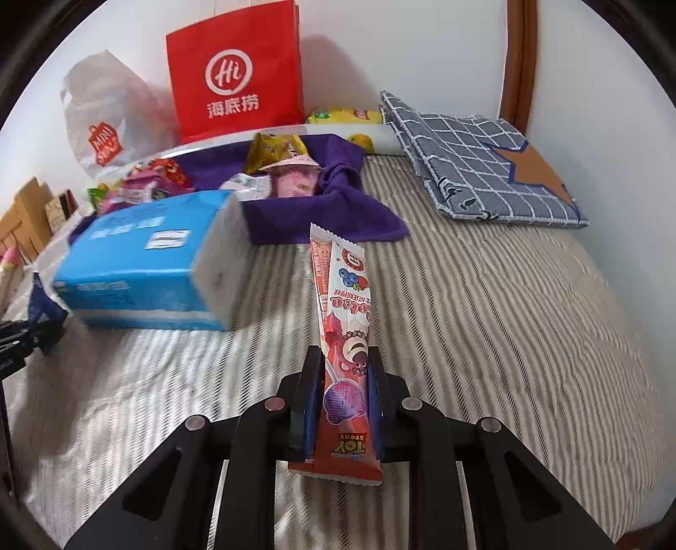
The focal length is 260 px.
Prompt: What's the camera's distance to the spot at [260, 208]?
Response: 0.180 m.

Prompt: How far off is the spot at [464, 158] from the long red-and-white lollipop wrapper near [344, 334]?
Response: 0.306 m.

Prompt: Camera-to-grey cloth near [478, 169] range?
Response: 0.270 m.

Prompt: Need the camera-distance difference: the spot at [475, 321] minus the long red-and-white lollipop wrapper near [344, 334].
Response: 0.047 m.

Prompt: Seen from the camera, which is farther off, the spot at [230, 259] or the spot at [386, 71]?
Response: The spot at [386, 71].

Prompt: Estimate how far from the lens the spot at [369, 356] is.
Response: 0.106 m.

Prompt: Is the spot at [464, 158] nearer to the camera than the spot at [269, 252], or the other way round?
Response: The spot at [269, 252].

Prompt: The spot at [260, 208] and the grey cloth near [478, 169]: distance?
Response: 0.261 m.

